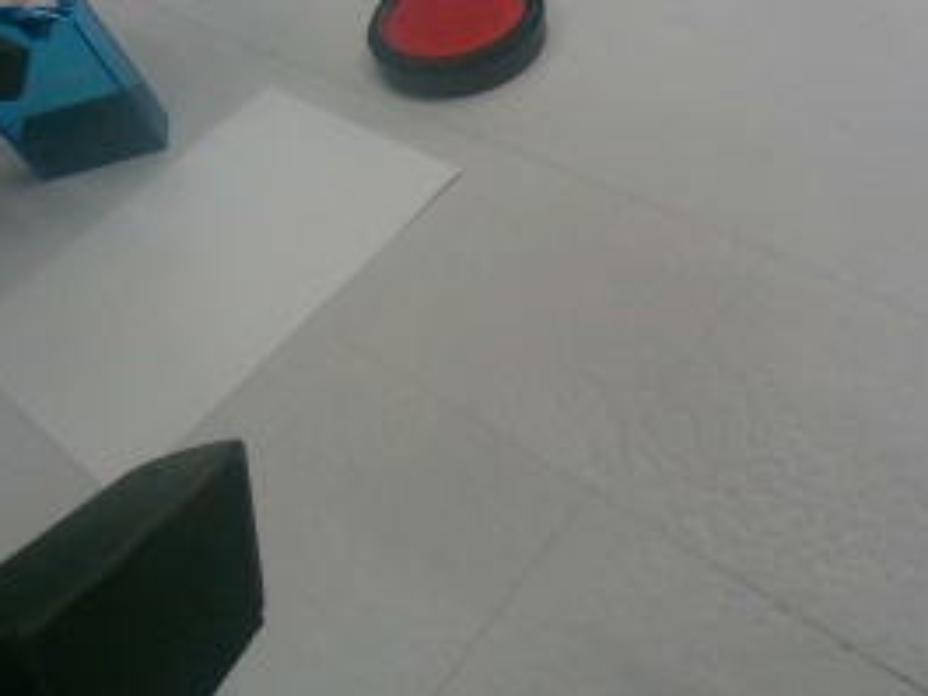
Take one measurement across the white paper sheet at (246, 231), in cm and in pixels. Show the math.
Actual size ≈ 14.6 cm
Edges: (33, 417), (363, 129)
Size in the image = sqrt((363 - 33)^2 + (417 - 129)^2) = 438 px
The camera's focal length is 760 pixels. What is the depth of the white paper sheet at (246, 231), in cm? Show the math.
Distance = focal length * actual size / size in the image = 760 * 14.6 / 438 = 25.3 cm
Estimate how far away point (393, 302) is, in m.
0.235
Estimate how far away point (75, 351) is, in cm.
24.3
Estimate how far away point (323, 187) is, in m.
0.266
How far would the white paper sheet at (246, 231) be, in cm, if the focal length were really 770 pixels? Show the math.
Distance = focal length * actual size / size in the image = 770 * 14.6 / 438 = 25.7 cm
